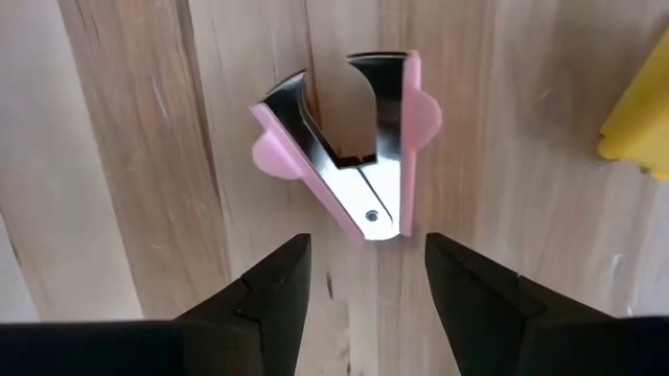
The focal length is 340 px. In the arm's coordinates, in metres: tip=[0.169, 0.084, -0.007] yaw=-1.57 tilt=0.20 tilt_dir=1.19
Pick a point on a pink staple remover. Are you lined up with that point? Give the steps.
Pink staple remover: pixel (377, 191)
Spot straight below the gripper: (376, 235)
Offset right in the picture: about 0.001 m
Offset up in the picture: about 0.020 m
Picture right, in the arm's axes = (cos(yaw), sin(yaw)) = (cos(-1.57), sin(-1.57)) = (0.001, -1.000)
Picture up, in the arm's axes = (-sin(yaw), cos(yaw)) = (1.000, 0.001)
Move = offset right * picture right + offset up * picture up = 0.001 * (0.001, -1.000) + 0.020 * (1.000, 0.001) = (0.020, -0.001) m
Goal = tip + move = (0.169, 0.084) + (0.020, -0.001) = (0.189, 0.083) m
Distance to move = sqrt(0.020^2 + (-0.001)^2) = 0.02002 m
Lined up (within 0.02 m)? 0.02002 >= 0.02, so no
